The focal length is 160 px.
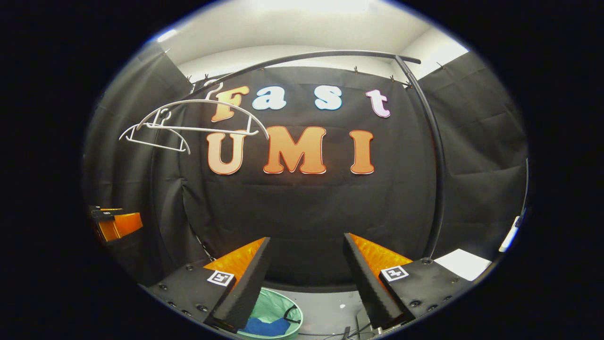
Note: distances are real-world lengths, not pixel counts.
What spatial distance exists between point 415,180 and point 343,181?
2.048 ft

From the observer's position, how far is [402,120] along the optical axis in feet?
3.311

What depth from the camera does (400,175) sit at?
93.7 cm

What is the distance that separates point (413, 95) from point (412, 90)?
0.295 ft

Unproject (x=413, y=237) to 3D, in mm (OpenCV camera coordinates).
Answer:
(901, 598, 888)

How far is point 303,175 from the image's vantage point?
907 mm

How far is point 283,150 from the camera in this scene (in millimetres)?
900

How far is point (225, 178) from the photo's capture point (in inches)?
34.49

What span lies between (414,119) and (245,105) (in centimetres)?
143.4

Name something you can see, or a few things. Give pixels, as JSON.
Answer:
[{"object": "blue clothes", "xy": [264, 327]}]

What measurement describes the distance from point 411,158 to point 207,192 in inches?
60.52

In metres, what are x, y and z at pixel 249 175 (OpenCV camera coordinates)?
(-0.330, 0.014, 0.883)

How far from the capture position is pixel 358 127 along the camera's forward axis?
0.961 m

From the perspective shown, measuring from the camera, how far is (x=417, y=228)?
89.7cm

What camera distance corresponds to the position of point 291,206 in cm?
89.6
